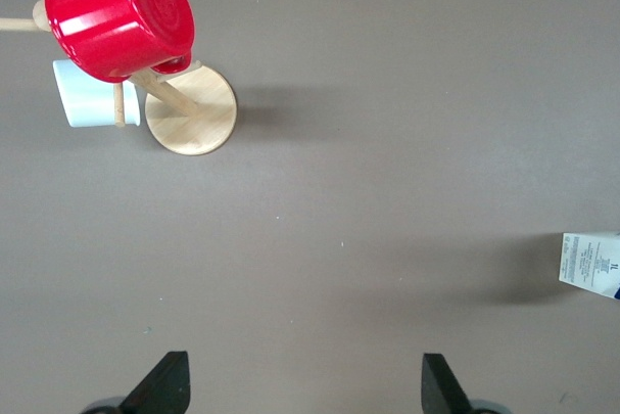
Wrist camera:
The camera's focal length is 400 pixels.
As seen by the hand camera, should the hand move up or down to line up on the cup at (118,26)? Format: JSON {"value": "up"}
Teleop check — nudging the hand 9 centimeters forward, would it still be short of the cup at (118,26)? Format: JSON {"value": true}
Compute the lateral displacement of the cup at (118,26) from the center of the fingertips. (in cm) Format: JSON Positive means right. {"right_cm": -12.9}
